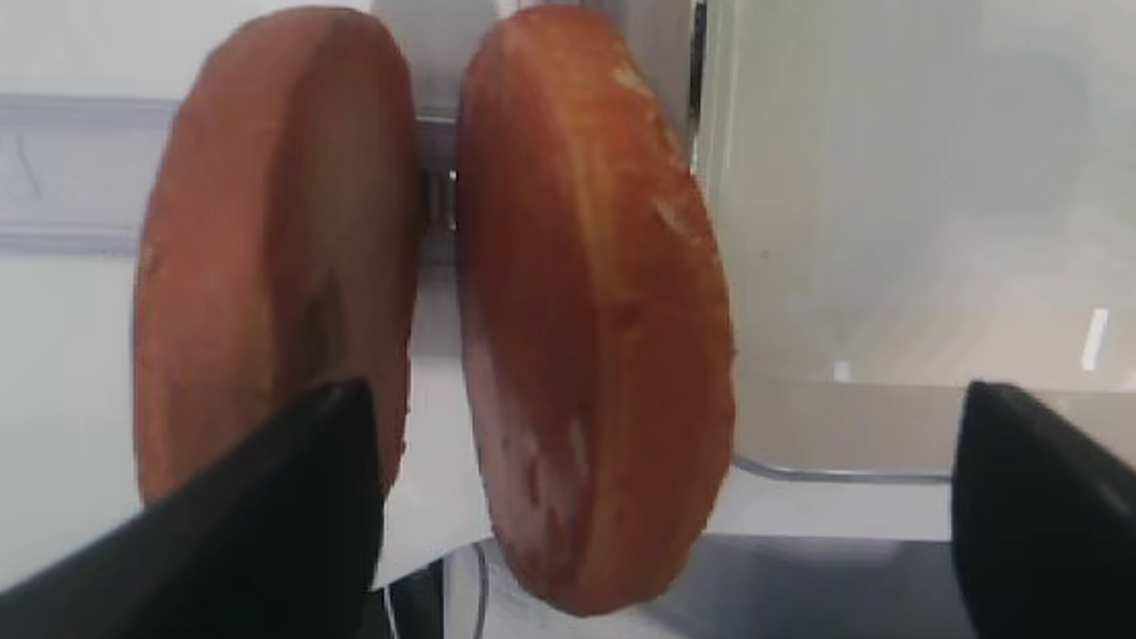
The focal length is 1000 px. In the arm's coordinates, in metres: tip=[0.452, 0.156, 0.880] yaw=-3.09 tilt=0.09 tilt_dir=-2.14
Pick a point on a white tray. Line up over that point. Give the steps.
White tray: pixel (923, 50)
Spot straight below the gripper: (665, 399)
Offset right in the image ≈ 0.061 m
Offset up in the image ≈ 0.028 m
Image right, in the arm's axes = (cos(yaw), sin(yaw)) = (cos(-3.09), sin(-3.09)) = (-0.999, -0.052)
Image up, in the arm's axes = (-sin(yaw), cos(yaw)) = (0.052, -0.999)
Move = offset right × image right + offset up × image up = 0.061 × (-0.999, -0.052) + 0.028 × (0.052, -0.999) = (-0.059, -0.031) m
Target = tip + move = (0.452, 0.156) + (-0.059, -0.031) = (0.393, 0.125) m
Length of the move = √((-0.059)² + (-0.031)²) = 0.067 m
Lined up already (within 0.02 m)? 0.067 ≥ 0.02, so no
